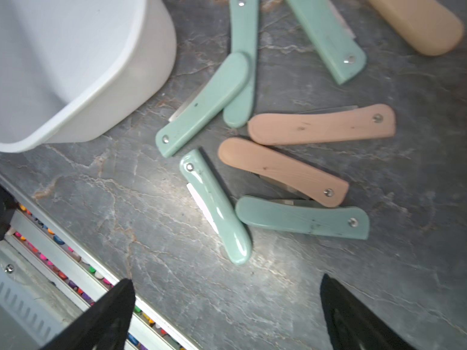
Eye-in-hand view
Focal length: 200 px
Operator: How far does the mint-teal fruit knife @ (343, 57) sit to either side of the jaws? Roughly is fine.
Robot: The lateral offset of the mint-teal fruit knife @ (343, 57) from the gripper fingertips is 8 centimetres to the right.
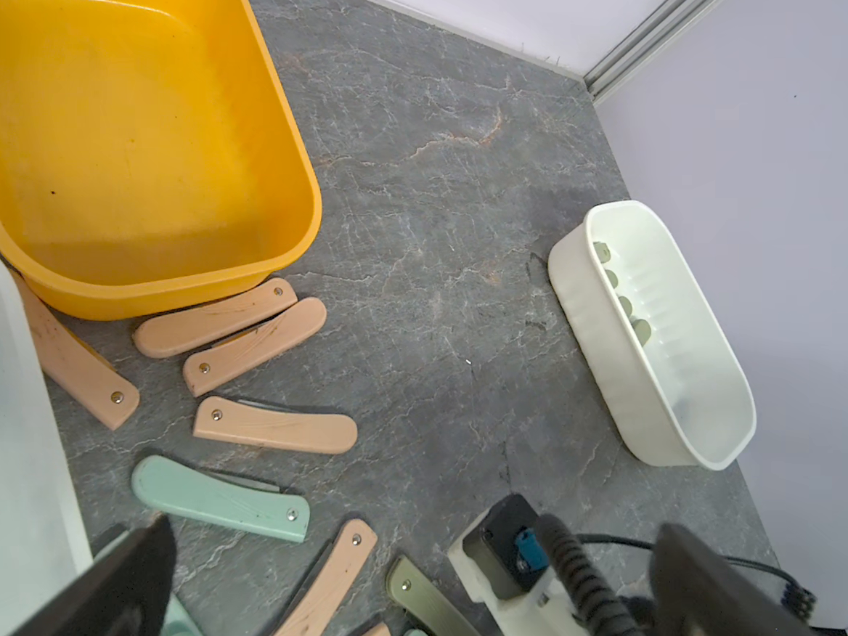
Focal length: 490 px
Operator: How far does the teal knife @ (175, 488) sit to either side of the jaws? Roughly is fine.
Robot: The lateral offset of the teal knife @ (175, 488) from the gripper fingertips is 12 centimetres to the left.
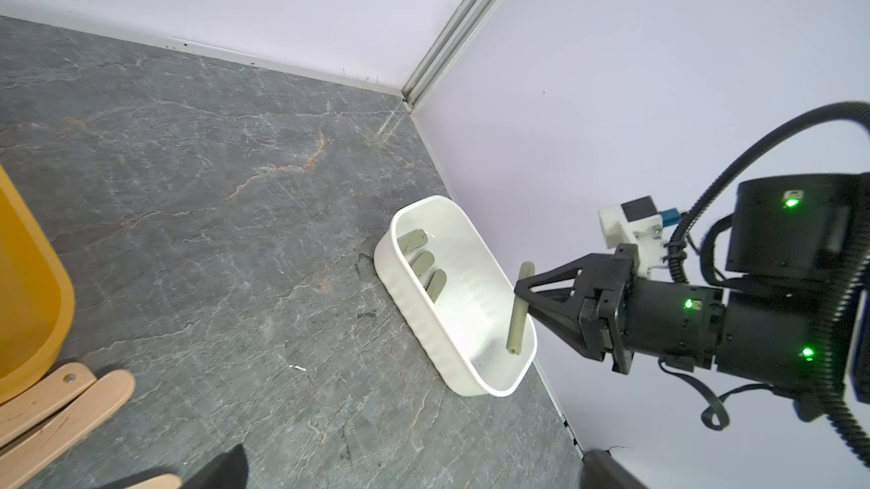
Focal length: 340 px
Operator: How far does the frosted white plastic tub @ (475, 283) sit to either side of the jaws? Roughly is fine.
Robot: The lateral offset of the frosted white plastic tub @ (475, 283) from the gripper fingertips is 11 centimetres to the right.
